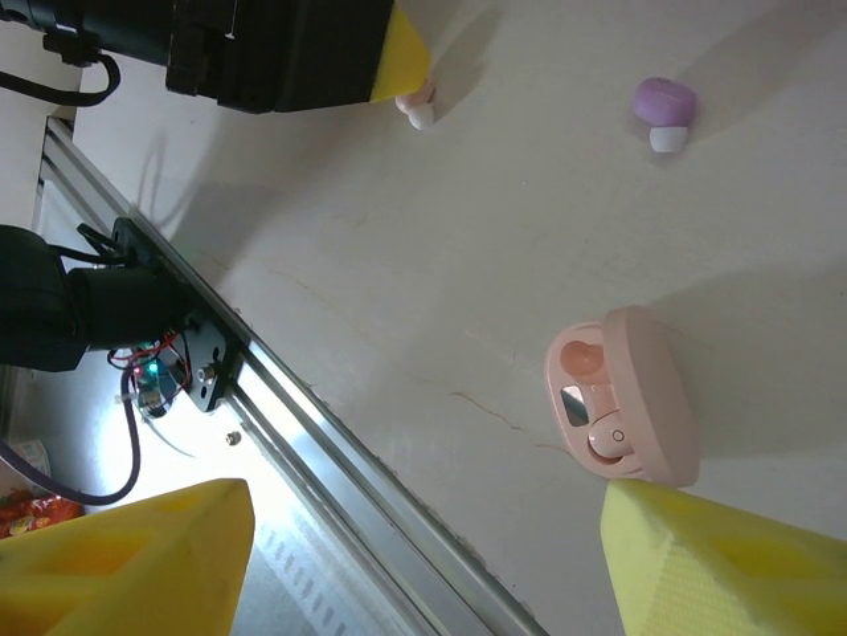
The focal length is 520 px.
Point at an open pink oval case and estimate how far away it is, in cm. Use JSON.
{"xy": [635, 398], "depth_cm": 15.2}
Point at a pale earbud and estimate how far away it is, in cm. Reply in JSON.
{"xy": [420, 111], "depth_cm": 25.2}
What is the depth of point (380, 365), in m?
0.286
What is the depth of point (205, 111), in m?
0.377
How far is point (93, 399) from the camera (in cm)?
54.3
